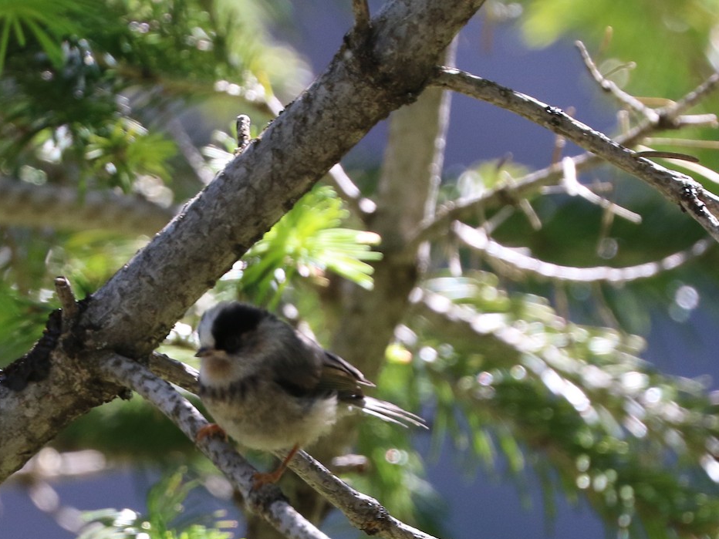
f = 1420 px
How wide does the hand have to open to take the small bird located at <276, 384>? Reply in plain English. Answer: A grasp on the small bird located at <276, 384> requires a jaw opening of about 5.5 centimetres.
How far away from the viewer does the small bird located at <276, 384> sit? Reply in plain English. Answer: The small bird located at <276, 384> is at a depth of 51.6 centimetres.
